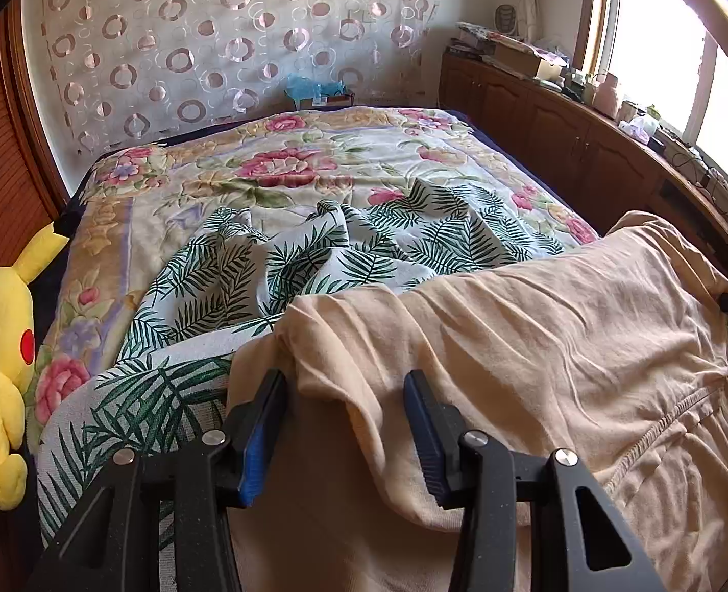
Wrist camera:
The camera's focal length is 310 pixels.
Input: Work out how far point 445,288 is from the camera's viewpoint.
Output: 15.0 cm
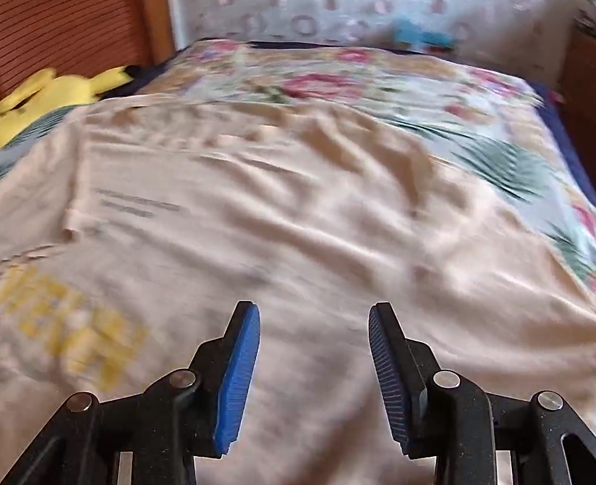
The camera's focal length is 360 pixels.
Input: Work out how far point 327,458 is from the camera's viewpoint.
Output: 13.1 cm
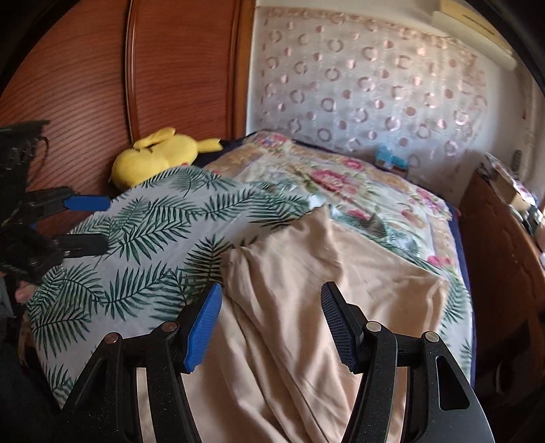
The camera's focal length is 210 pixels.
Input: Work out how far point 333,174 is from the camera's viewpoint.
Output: 112.9 cm
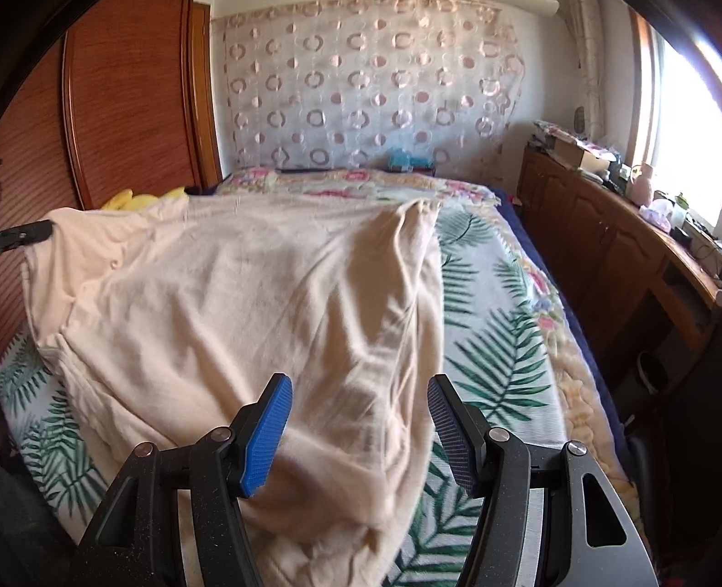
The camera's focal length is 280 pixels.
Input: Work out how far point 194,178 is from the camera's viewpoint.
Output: 120.9 cm
